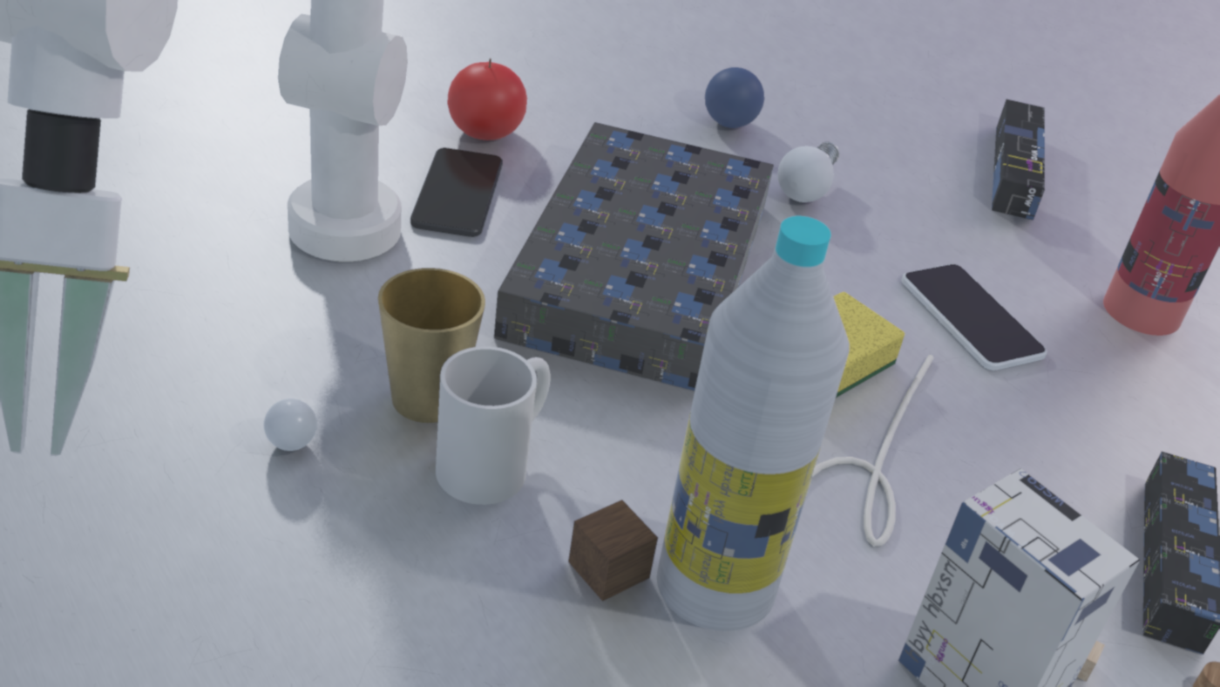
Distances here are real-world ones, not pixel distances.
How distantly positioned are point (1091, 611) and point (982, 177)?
76.6 centimetres

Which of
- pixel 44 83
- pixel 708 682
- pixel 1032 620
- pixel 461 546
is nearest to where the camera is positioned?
pixel 44 83

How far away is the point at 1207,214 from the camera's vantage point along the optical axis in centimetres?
120.2

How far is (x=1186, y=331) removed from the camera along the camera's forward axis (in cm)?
130.0

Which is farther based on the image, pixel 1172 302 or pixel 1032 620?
pixel 1172 302

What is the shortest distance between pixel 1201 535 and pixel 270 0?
1188mm

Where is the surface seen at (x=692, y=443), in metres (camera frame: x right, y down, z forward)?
(0.054, 0.065, 0.870)

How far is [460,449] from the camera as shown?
3.208 ft

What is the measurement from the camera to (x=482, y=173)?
135.4 centimetres

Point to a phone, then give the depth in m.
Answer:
(457,192), 1.323 m

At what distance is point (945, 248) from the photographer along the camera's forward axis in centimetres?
136.4

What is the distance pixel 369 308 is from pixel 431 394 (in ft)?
0.538

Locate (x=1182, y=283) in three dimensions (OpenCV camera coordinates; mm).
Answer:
(535, -56, 1250)

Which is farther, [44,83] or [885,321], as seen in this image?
[885,321]

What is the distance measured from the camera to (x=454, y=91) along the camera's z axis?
4.537ft

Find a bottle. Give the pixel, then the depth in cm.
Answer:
[754,435], 82.6 cm

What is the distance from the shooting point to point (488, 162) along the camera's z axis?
4.504ft

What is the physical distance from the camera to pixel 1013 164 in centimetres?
143.7

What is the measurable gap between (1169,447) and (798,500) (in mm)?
456
